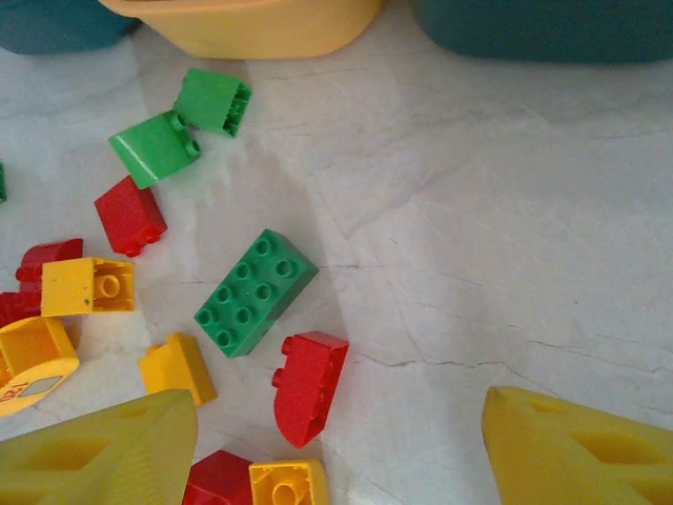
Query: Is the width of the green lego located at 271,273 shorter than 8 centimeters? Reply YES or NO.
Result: YES
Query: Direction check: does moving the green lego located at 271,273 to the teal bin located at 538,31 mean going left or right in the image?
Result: right
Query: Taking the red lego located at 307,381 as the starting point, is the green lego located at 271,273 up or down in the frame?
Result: up
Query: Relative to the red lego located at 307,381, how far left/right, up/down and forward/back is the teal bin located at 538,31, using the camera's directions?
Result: right 9.3 centimeters, then up 14.6 centimeters, then back 2.2 centimeters
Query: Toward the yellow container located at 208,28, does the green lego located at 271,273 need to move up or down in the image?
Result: up
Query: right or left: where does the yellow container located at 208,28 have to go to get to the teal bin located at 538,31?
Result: right
